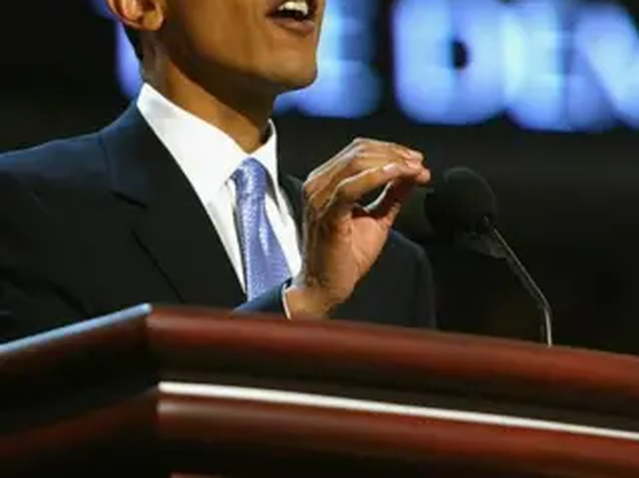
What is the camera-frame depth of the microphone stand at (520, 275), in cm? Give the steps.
Edge pixels: (488, 223), (554, 344)
Actual size across the line of sight ≈ 10.3 cm
Apparent size = sqrt((554 - 488)^2 + (344 - 223)^2) = 138 px
Focal length ≈ 8460 px
Depth = focal length * actual size / apparent size = 8460 * 10.3 / 138 = 631.4 cm
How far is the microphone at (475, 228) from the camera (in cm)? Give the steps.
Edge pixels: (457, 166), (548, 346)
Actual size across the line of sight ≈ 15.2 cm
Apparent size = sqrt((548 - 457)^2 + (346 - 166)^2) = 202 px
Depth = focal length * actual size / apparent size = 8460 * 15.2 / 202 = 636.6 cm
